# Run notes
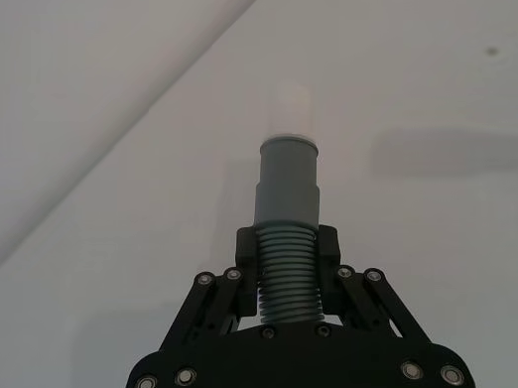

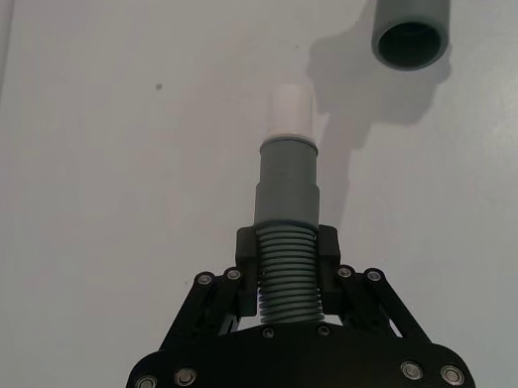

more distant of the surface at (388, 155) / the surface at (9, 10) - the surface at (9, 10)
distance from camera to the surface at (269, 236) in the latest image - 15.2 centimeters
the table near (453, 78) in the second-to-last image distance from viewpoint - 23.5 centimeters
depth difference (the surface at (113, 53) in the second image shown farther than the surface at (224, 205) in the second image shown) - 6.8 centimeters
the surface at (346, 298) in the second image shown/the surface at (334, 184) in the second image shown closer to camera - the surface at (346, 298) in the second image shown
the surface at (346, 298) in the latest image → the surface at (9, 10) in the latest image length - 44.9 centimeters
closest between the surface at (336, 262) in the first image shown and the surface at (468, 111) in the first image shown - the surface at (336, 262) in the first image shown
